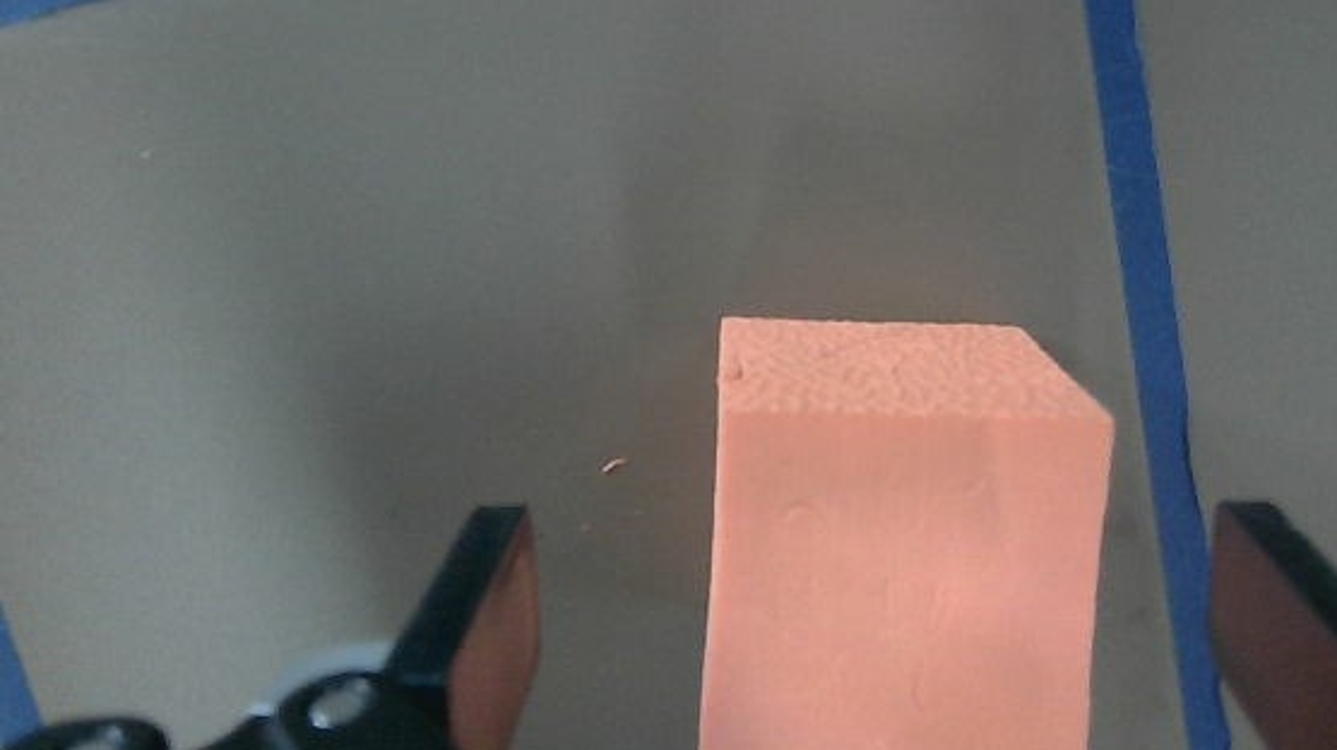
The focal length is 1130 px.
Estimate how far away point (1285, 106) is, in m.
0.22
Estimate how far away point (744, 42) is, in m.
0.21
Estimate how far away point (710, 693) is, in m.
0.17
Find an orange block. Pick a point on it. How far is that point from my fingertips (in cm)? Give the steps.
Where the fingertips would meet: pixel (870, 533), depth ~ 15.9 cm
Orange block: pixel (905, 551), depth ~ 16.5 cm
Ahead = object depth - fingertip depth = 16.5 - 15.9 = 0.6 cm
Right of the fingertips ~ 0.6 cm
Down from the fingertips ~ 0.4 cm
Distance = sqrt(ahead**2 + right**2 + down**2) = sqrt(0.6**2 + 0.6**2 + 0.4**2) = 0.9 cm
